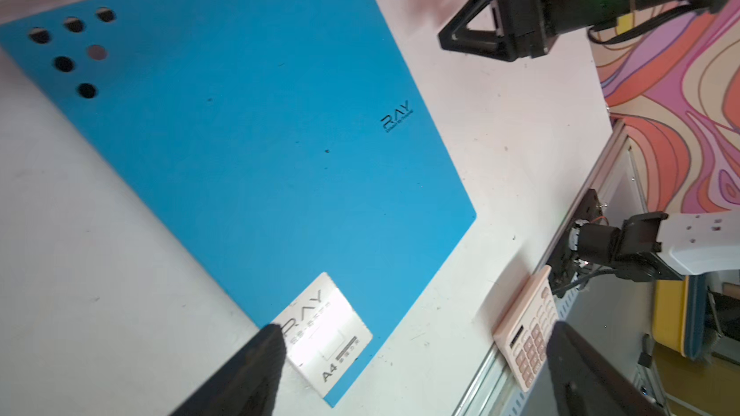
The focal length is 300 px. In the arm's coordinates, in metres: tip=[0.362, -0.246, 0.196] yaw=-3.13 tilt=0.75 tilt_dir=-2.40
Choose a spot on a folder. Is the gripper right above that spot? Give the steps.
Folder: pixel (259, 120)
Where the gripper would land: (283, 246)
Gap right in the image ~ -0.018 m
Gap up in the image ~ 0.090 m
Image right, in the arm's axes = (cos(yaw), sin(yaw)) = (cos(-3.13), sin(-3.13)) = (-1.000, -0.012)
Image up, in the arm's axes = (-sin(yaw), cos(yaw)) = (0.012, -1.000)
Move = gap right * image right + gap up * image up = -0.018 * (-1.000, -0.012) + 0.090 * (0.012, -1.000) = (0.019, -0.090) m
Target = tip + move = (0.362, -0.246) + (0.019, -0.090) = (0.381, -0.336) m
Length of the move = sqrt(0.019**2 + (-0.090)**2) = 0.092 m
Lined up (within 0.02 m)? 0.092 >= 0.02, so no
